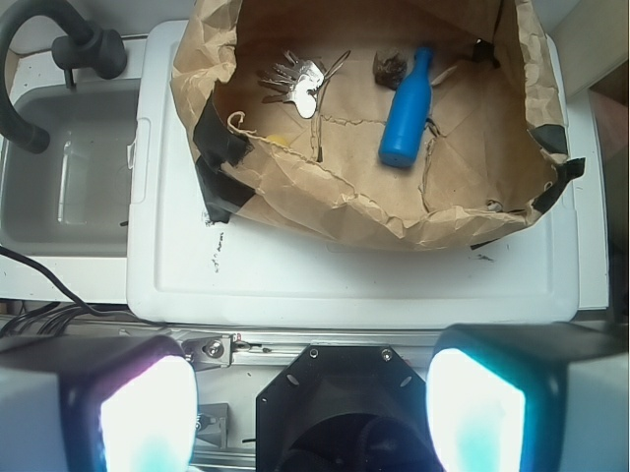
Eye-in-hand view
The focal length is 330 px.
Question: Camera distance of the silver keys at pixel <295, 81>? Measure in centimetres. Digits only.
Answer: 29.4

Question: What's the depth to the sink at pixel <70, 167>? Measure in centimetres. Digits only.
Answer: 30.1

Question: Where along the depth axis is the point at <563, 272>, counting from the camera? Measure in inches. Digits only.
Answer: 10.7

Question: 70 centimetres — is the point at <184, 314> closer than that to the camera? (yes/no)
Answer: yes

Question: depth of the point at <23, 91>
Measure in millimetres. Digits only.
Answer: 311

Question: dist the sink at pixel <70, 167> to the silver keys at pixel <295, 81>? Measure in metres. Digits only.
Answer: 0.231

